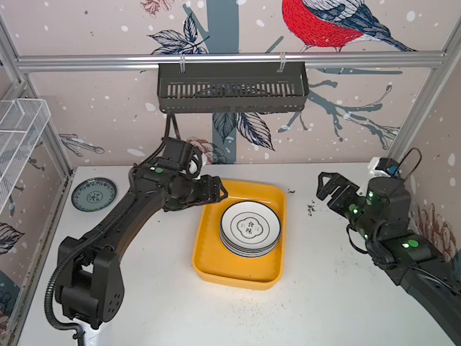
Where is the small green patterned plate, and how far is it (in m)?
(94, 194), 1.151 m
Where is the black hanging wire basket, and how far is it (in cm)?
(184, 87), 95.2 cm
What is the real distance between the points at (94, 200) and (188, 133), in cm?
39.1
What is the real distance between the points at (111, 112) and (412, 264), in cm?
93.6
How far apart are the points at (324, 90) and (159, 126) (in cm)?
54.0
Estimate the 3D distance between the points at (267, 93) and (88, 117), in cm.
58.5
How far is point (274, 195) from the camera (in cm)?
107.3
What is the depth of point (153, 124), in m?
1.15
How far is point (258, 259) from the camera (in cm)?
96.7
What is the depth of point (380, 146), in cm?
121.2
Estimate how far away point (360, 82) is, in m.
1.02
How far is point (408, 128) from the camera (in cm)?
111.1
